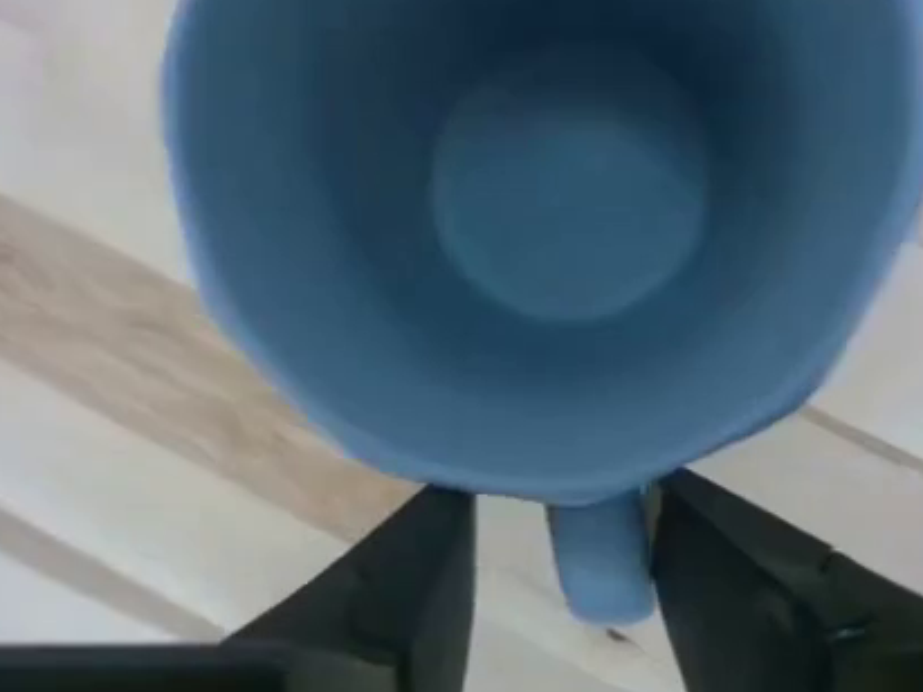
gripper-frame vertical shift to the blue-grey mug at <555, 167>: Up: 0.041 metres
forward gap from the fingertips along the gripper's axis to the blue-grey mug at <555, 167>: 0.055 metres
